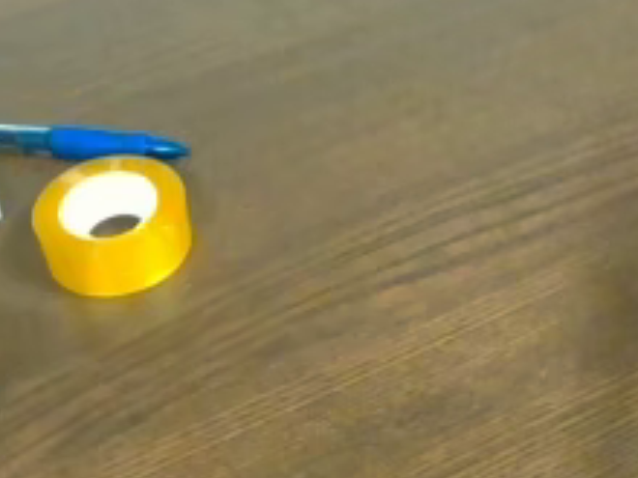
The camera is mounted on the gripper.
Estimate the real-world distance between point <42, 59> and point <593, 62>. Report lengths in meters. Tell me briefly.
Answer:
Measured point to point, point <42, 59> and point <593, 62> are 0.247 m apart.
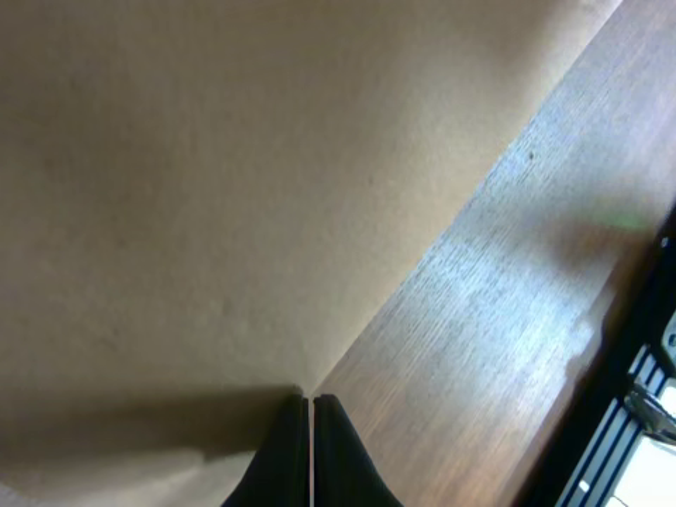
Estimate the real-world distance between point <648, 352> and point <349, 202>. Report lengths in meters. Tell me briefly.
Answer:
Measured point to point, point <648, 352> and point <349, 202> are 0.321 m apart.
